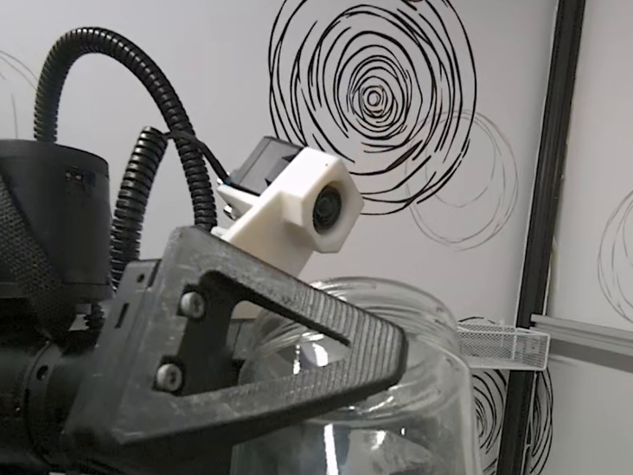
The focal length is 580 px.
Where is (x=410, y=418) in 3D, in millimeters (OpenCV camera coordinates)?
(27, 48, 156)

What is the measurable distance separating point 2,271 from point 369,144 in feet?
2.058

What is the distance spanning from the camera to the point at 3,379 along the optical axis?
0.232 meters

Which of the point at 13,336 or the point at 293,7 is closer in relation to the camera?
the point at 13,336

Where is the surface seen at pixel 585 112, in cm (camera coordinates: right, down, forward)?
(42.0, -17.7, 89.6)

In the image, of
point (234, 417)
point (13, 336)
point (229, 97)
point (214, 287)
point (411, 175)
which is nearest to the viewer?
point (234, 417)

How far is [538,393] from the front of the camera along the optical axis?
90.3 cm

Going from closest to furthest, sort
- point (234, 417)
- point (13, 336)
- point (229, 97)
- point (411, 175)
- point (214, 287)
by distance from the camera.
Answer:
point (234, 417) < point (214, 287) < point (13, 336) < point (229, 97) < point (411, 175)

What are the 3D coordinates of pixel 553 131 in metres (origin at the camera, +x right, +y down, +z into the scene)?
(0.380, -0.153, 0.921)

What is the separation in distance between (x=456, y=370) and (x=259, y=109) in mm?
645

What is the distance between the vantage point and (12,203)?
0.237m

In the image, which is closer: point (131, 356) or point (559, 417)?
point (131, 356)

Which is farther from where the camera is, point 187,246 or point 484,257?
point 484,257

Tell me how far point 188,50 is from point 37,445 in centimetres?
59.0

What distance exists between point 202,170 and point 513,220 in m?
0.758

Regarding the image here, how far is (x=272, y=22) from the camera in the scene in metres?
0.781

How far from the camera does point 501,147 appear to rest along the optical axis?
2.977 feet

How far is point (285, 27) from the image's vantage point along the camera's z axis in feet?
2.582

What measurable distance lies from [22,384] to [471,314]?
755mm

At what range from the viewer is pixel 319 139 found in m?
0.802

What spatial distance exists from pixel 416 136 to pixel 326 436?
28.93 inches

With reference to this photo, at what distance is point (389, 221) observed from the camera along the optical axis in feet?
2.745

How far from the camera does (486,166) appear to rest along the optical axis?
2.945 feet
